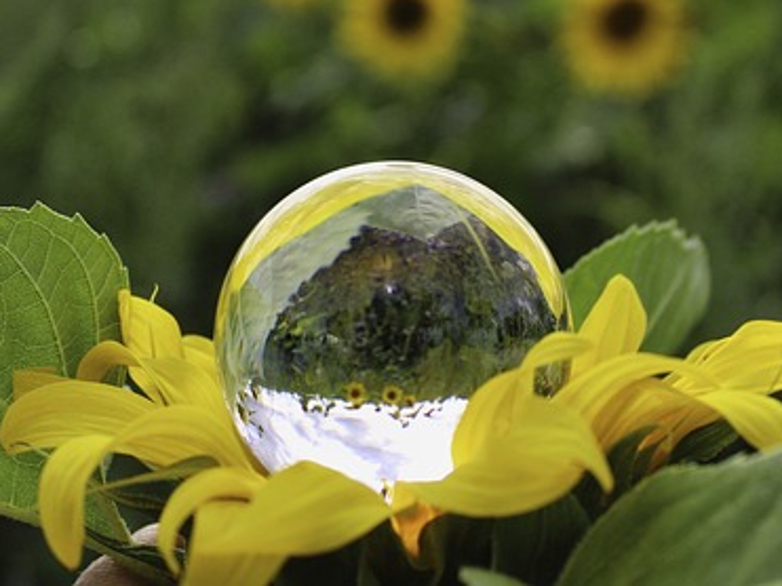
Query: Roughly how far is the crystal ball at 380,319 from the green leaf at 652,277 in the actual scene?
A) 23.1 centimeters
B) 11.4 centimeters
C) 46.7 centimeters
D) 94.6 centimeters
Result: B
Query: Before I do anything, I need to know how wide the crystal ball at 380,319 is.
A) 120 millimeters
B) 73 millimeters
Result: B
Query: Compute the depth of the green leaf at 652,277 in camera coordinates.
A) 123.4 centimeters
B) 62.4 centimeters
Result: B
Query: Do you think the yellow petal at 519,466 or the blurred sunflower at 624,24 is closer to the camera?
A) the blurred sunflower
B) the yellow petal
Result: B
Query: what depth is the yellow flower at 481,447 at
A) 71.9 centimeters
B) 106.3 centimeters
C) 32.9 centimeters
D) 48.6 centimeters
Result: D
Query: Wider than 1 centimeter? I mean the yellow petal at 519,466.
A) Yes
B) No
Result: A
